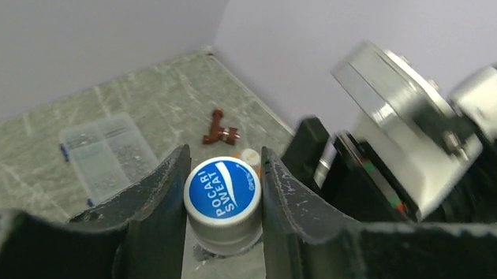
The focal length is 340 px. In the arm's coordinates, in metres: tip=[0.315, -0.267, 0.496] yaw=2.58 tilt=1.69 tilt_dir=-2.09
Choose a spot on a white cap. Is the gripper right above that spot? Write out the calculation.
White cap: at (222, 185)
Going straight down, the gripper lands: below the picture
Gap right in the picture ≈ -0.004 m
Gap up in the picture ≈ -0.023 m (measured parallel to the ground, though from here the point appears above the landing spot)
Picture right, in the arm's axes = (cos(yaw), sin(yaw)) = (cos(2.58), sin(2.58)) = (-0.846, 0.533)
Picture up, in the arm's axes = (-sin(yaw), cos(yaw)) = (-0.533, -0.846)
Move = gap right × picture right + gap up × picture up = -0.004 × (-0.846, 0.533) + (-0.023) × (-0.533, -0.846) = (0.016, 0.017) m
Target = tip + move = (0.315, -0.267) + (0.016, 0.017) = (0.331, -0.250) m
Distance to move = √(0.016² + 0.017²) = 0.023 m
Lined up (within 0.02 m)? 0.023 ≥ 0.02, so no
